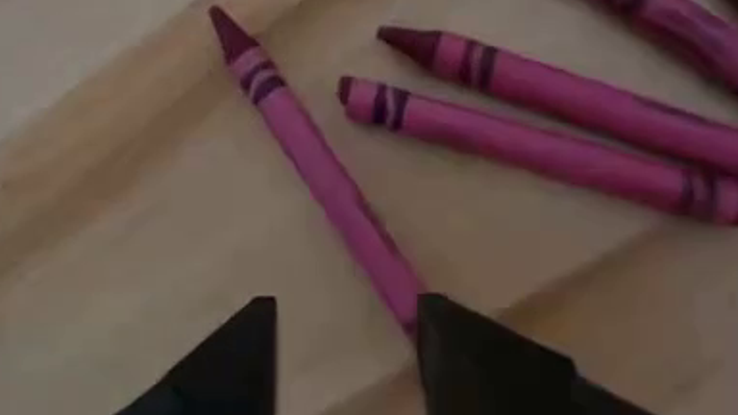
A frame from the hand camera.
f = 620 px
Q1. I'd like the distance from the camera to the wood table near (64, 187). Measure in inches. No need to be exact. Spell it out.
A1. Five inches.

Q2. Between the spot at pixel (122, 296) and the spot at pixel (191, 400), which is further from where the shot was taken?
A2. The spot at pixel (122, 296).

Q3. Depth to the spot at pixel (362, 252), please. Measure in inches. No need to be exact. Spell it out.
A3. Five inches.

